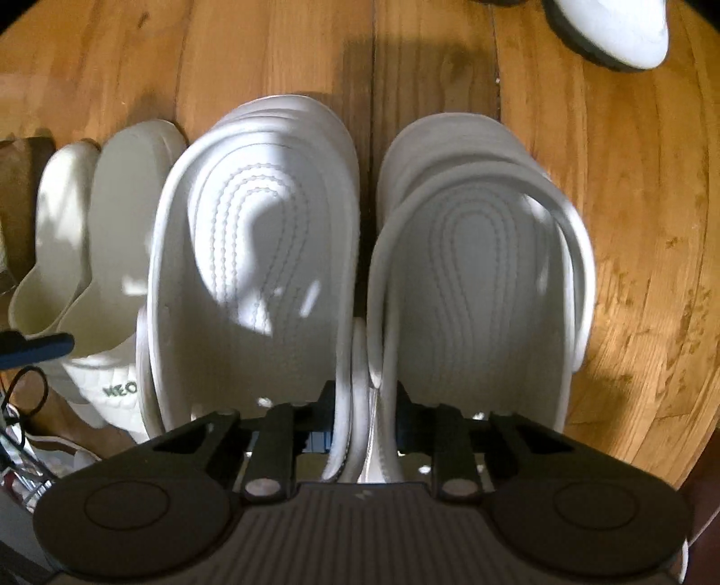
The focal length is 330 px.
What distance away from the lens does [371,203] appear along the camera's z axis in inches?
8.33

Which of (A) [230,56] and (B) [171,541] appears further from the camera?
(A) [230,56]

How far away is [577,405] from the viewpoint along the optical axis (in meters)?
0.26

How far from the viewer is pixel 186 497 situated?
0.156ft

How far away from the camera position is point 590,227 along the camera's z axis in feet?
0.68

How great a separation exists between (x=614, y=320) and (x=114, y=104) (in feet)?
1.60

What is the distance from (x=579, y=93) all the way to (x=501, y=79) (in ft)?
0.22

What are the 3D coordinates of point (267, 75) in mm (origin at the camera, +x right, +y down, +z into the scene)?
(-68, -171, 194)

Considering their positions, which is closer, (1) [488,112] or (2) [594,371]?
(1) [488,112]

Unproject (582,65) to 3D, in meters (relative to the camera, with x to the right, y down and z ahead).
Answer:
(0.172, -0.189, 0.164)

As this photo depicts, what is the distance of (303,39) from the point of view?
0.18m

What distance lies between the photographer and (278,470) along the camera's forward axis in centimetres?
6.1

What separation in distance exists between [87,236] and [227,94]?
0.17 m

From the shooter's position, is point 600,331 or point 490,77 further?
point 600,331

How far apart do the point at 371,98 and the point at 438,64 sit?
2.15 inches

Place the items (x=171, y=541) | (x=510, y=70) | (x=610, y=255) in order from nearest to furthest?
(x=171, y=541) < (x=510, y=70) < (x=610, y=255)

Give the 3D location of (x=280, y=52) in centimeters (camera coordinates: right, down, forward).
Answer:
(-5.9, -18.8, 18.8)

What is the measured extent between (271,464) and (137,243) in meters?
0.23

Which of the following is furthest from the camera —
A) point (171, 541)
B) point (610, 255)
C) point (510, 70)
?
point (610, 255)

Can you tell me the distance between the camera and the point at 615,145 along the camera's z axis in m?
0.18

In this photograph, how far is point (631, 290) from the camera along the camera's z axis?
21.6cm

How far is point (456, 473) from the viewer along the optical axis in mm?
61

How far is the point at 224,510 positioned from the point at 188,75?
11.48 inches
